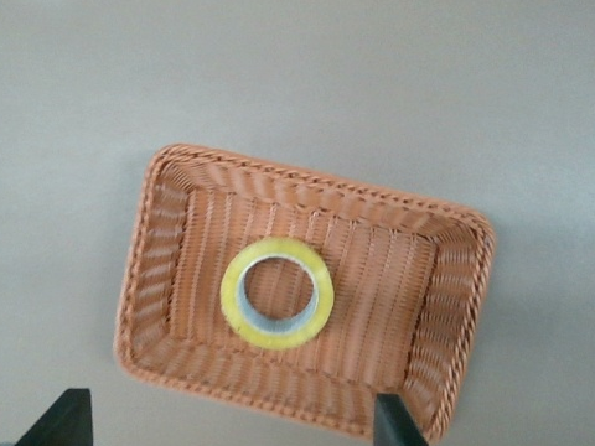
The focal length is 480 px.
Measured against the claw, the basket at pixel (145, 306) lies left.
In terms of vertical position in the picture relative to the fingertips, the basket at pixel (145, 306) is further up.
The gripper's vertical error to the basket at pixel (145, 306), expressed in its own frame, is 4.1 centimeters down.
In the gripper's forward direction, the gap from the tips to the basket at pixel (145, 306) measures 34.7 centimeters.
